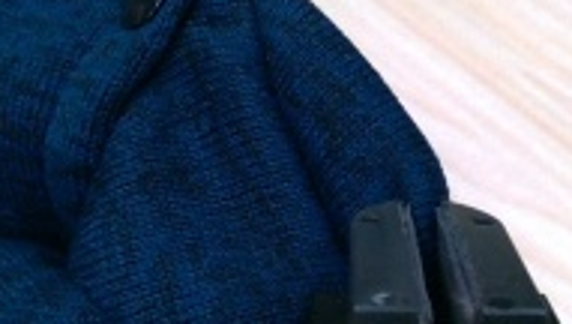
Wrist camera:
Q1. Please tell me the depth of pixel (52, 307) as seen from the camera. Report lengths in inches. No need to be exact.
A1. About 4 in

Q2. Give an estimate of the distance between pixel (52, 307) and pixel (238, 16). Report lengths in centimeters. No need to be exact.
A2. About 6 cm

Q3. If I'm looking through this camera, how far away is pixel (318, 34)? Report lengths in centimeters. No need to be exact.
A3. About 12 cm

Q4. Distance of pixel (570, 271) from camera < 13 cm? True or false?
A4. False

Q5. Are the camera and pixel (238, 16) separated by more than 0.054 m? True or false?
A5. True

